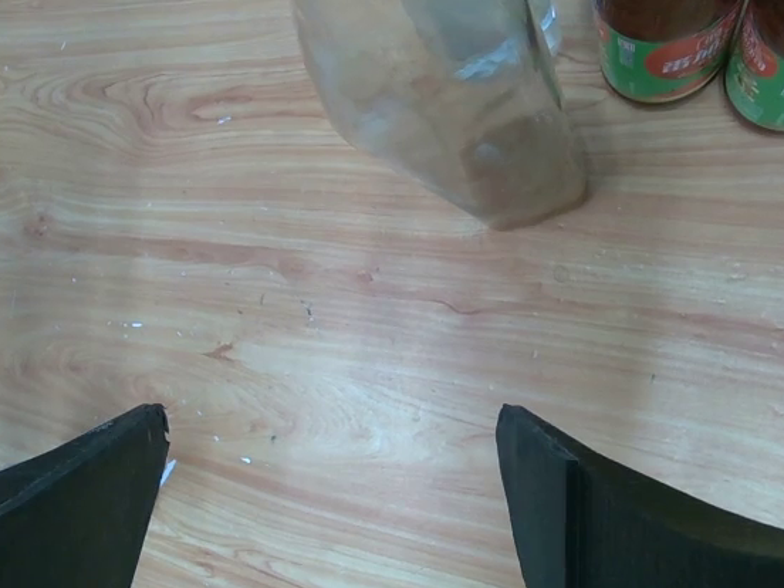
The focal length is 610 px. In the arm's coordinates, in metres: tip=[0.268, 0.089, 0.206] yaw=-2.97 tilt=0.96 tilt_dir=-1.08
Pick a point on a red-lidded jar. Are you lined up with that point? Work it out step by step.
Red-lidded jar: pixel (666, 36)
Spot straight below the gripper: (493, 382)
Gap right in the image ≈ 0.081 m
Gap up in the image ≈ 0.125 m
Image right, in the arm's axes = (cos(yaw), sin(yaw)) = (cos(-2.97), sin(-2.97)) = (-0.985, -0.171)
Image up, in the arm's axes = (-sin(yaw), cos(yaw)) = (0.171, -0.985)
Move = gap right * image right + gap up * image up = 0.081 * (-0.985, -0.171) + 0.125 * (0.171, -0.985) = (-0.058, -0.137) m
Goal = tip + move = (0.268, 0.089) + (-0.058, -0.137) = (0.210, -0.048) m
Distance to move = sqrt((-0.058)^2 + (-0.137)^2) = 0.149 m
Lined up (within 0.02 m)? 0.149 >= 0.02, so no
